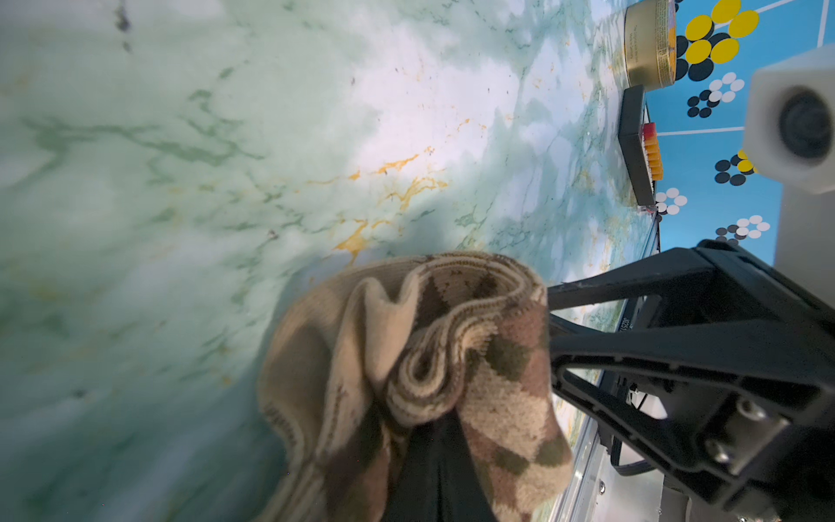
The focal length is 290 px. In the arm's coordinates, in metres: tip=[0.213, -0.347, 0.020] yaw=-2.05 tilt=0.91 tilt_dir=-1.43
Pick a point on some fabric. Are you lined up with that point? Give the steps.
Fabric: pixel (415, 338)
Spot straight below the gripper: (432, 410)
Offset right in the picture ≈ -0.015 m
Offset up in the picture ≈ 0.026 m
Picture right, in the arm's axes = (cos(yaw), sin(yaw)) = (cos(-2.05), sin(-2.05)) = (-0.461, -0.887)
Picture up, in the arm's axes = (-sin(yaw), cos(yaw)) = (0.887, -0.461)
Move = offset right × picture right + offset up × picture up = -0.015 × (-0.461, -0.887) + 0.026 × (0.887, -0.461) = (0.030, 0.001) m
Target = tip + move = (0.213, -0.347) + (0.030, 0.001) = (0.243, -0.346) m
Length of the move = √(0.030² + 0.001²) = 0.030 m
Lined up (within 0.02 m)? 0.030 ≥ 0.02, so no
